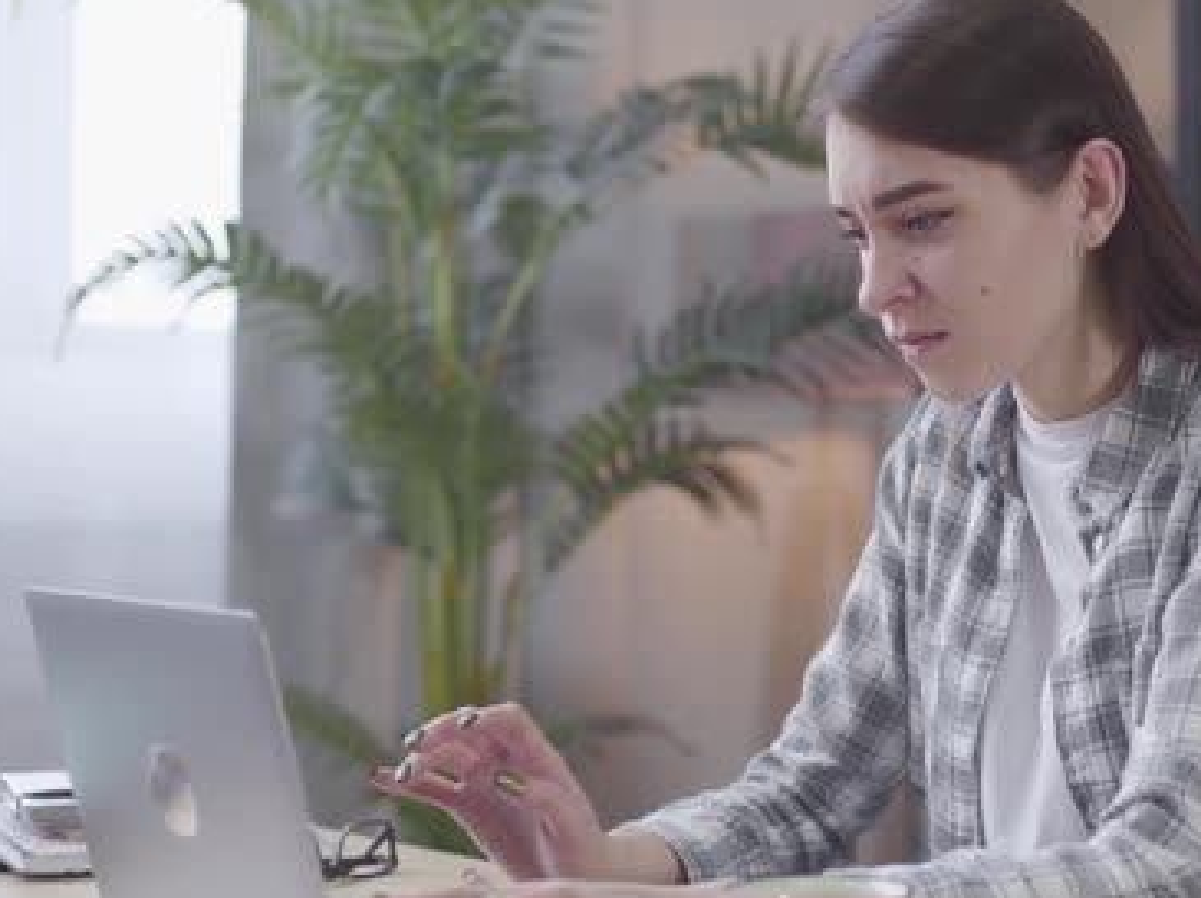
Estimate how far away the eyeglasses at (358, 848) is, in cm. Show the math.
Edge pixels: (318, 848), (398, 848)
Physical size ≈ 5.4 cm
Apparent size = 398 − 318 = 80 px
Focal length ≈ 2430 px
Distance from the camera = focal length × physical size ÷ apparent size = 2430 × 5.4 ÷ 80 = 164.0 cm
